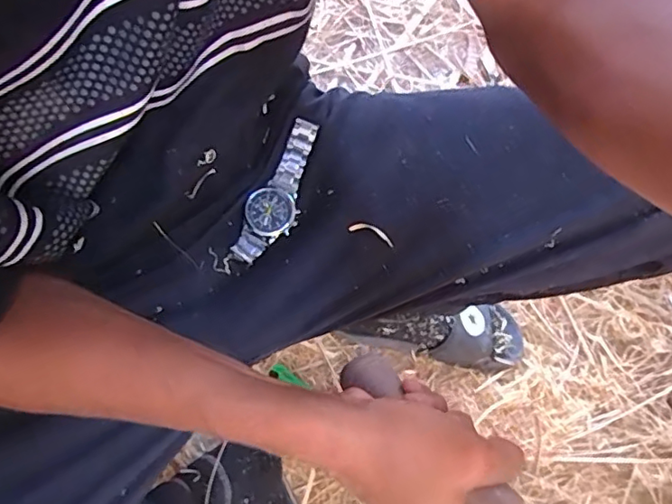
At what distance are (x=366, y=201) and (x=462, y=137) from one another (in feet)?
0.259

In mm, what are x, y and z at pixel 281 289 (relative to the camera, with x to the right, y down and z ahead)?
(-41, 28, 418)

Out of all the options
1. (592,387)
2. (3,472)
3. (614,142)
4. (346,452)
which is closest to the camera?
(614,142)

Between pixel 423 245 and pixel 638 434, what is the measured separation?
0.512 metres

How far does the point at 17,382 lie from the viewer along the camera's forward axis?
287 mm

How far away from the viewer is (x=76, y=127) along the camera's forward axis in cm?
30.4

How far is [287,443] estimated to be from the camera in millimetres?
280

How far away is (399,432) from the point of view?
288mm

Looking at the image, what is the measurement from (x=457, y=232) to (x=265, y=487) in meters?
0.398

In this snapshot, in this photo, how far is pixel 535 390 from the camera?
29.00 inches

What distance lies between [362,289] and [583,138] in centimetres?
21.8

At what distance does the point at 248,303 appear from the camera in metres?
0.419

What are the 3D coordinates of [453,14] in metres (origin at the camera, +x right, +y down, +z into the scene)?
(0.180, -0.363, 0.882)

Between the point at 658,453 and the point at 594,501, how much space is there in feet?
0.315

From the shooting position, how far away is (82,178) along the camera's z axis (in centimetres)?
32.4

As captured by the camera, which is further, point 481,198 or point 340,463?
point 481,198

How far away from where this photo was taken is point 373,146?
42.3 cm

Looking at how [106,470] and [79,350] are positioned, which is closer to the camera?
[79,350]

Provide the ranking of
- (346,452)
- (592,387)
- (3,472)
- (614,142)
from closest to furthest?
1. (614,142)
2. (346,452)
3. (3,472)
4. (592,387)

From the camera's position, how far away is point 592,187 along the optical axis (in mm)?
367

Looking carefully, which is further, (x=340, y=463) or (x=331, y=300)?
(x=331, y=300)

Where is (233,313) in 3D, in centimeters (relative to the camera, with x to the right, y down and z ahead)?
(-7.6, 4.6, 41.9)

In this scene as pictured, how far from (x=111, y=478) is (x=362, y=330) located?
38.1 cm
